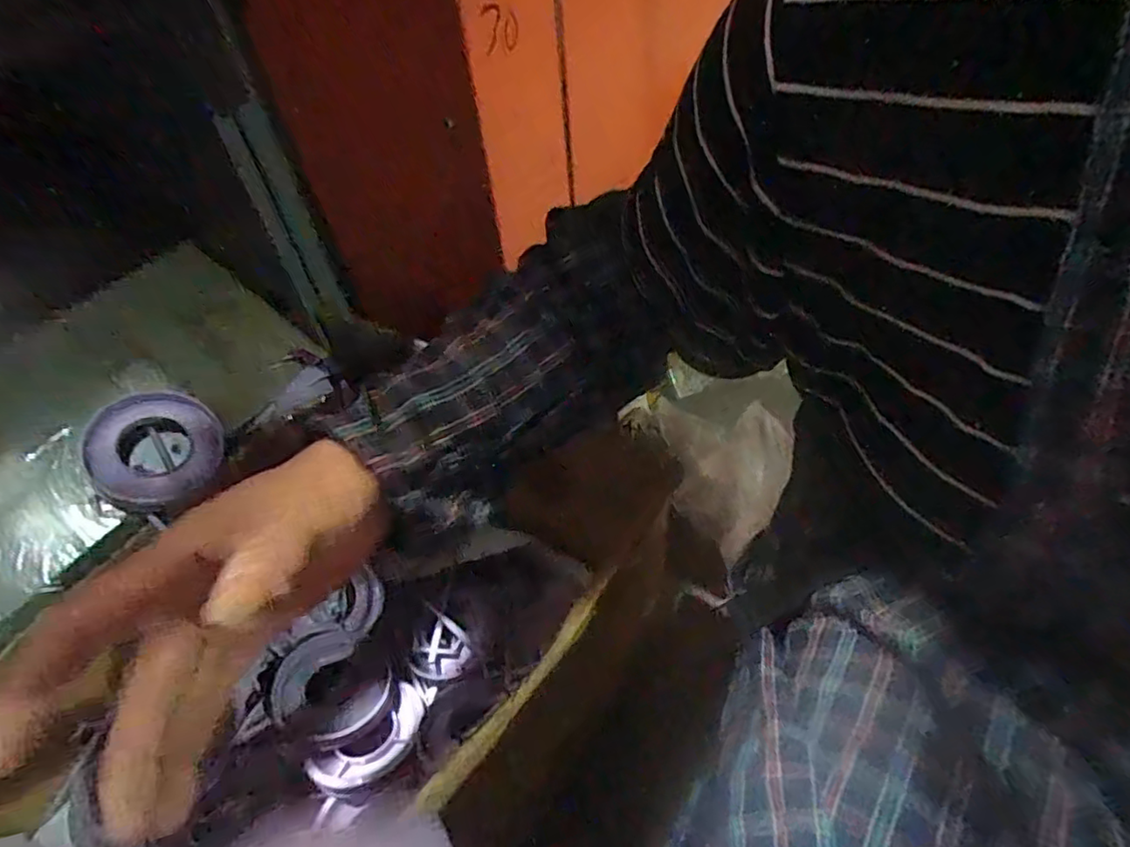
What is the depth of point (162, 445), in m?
0.63
